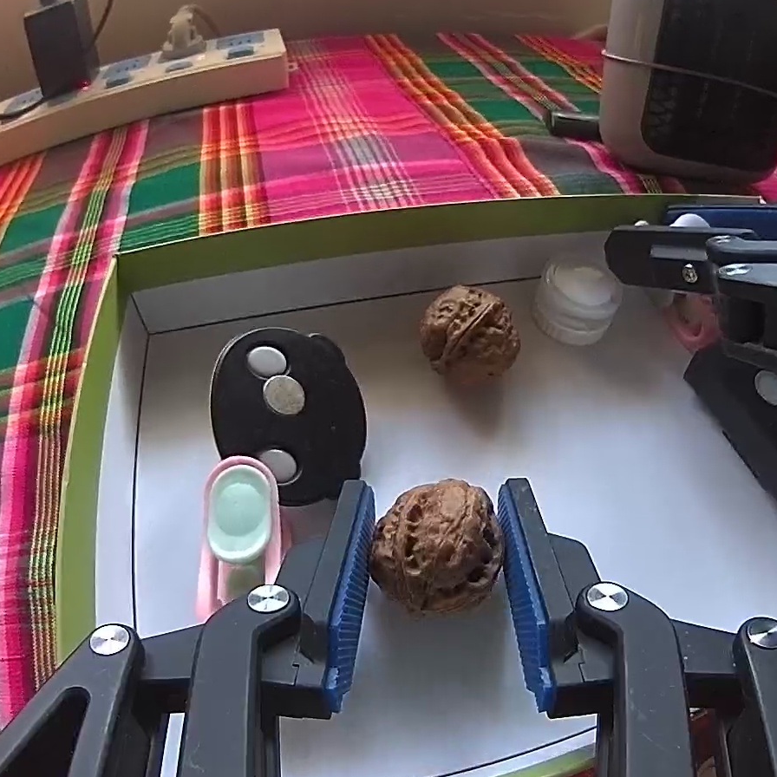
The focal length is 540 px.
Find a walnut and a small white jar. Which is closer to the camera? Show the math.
Walnut: at (436, 544), depth ~ 9.8 cm
Small white jar: at (577, 299), depth ~ 15.8 cm
Comparison: 9.8 < 15.8
Answer: walnut
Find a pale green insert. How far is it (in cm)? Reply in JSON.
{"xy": [240, 533], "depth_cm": 10.0}
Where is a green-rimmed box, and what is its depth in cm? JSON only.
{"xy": [86, 395], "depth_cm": 10.6}
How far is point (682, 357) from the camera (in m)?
0.170
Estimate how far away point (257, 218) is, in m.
0.206
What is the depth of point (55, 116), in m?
0.247
